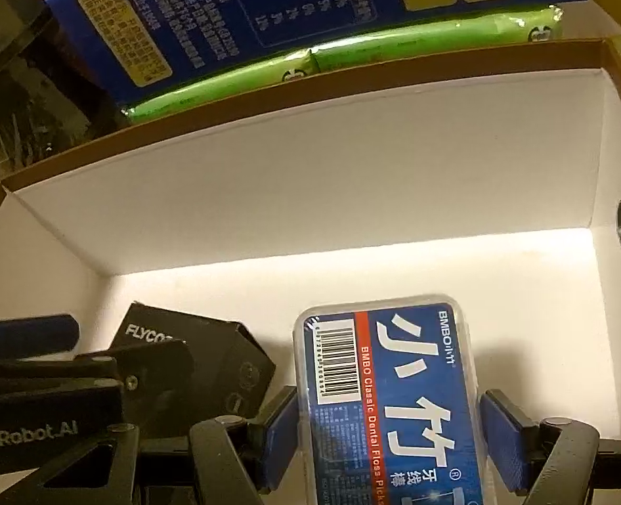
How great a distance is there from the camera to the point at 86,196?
26.7cm

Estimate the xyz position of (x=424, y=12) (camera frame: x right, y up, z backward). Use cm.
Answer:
(5.1, 11.8, -21.5)

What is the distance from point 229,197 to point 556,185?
0.16m

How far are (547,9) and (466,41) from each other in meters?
0.04

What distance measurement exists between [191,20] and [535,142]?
181mm

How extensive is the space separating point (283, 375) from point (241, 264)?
0.266 feet

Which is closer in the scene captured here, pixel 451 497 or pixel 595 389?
pixel 451 497

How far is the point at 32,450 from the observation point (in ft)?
0.34

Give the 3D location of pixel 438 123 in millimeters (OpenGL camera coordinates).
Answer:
(51, 53, -189)

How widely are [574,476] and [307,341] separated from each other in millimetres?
85

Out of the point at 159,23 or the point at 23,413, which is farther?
the point at 159,23

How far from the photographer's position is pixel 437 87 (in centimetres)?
17.5

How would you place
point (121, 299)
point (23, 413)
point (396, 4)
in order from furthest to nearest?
point (121, 299)
point (396, 4)
point (23, 413)

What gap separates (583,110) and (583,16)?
250mm

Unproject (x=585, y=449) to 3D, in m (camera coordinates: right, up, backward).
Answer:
(0.049, -0.036, -0.073)

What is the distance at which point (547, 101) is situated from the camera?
0.17m

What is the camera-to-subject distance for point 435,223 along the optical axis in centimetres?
24.4

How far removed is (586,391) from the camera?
7.27 inches

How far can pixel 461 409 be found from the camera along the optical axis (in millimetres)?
121

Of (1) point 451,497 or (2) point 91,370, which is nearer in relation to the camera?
(1) point 451,497

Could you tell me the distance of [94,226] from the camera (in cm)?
29.1

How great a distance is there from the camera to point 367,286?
0.847 feet

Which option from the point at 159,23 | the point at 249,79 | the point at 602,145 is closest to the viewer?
the point at 602,145
